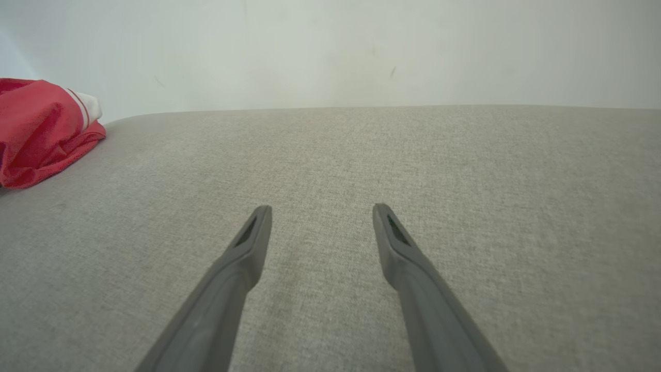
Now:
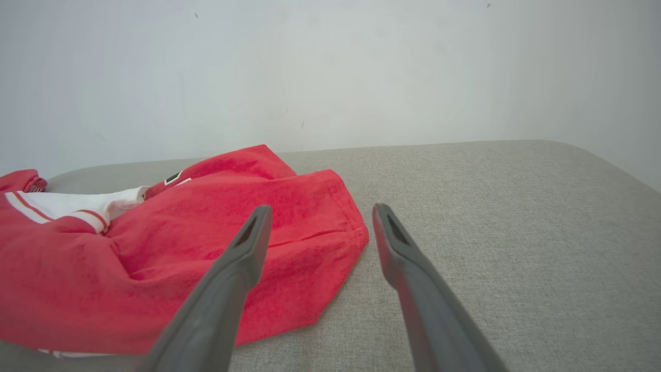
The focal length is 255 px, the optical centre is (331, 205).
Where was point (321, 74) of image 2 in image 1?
out of view
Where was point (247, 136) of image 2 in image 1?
[319, 86]
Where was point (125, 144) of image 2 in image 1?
[185, 92]
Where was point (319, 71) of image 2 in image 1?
out of view
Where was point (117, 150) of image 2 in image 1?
[178, 99]
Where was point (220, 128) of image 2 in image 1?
[289, 74]
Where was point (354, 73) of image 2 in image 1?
out of view
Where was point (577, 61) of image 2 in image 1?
out of view
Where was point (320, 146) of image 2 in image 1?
[414, 104]
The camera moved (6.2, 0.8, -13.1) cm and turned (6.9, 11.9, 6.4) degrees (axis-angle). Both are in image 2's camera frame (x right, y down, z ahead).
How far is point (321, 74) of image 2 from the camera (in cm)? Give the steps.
Match in image 1: out of view, so can't triangulate
Estimated depth: about 55.5 cm
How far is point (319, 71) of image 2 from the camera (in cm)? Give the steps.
Match in image 1: out of view, so can't triangulate
Estimated depth: about 55.2 cm
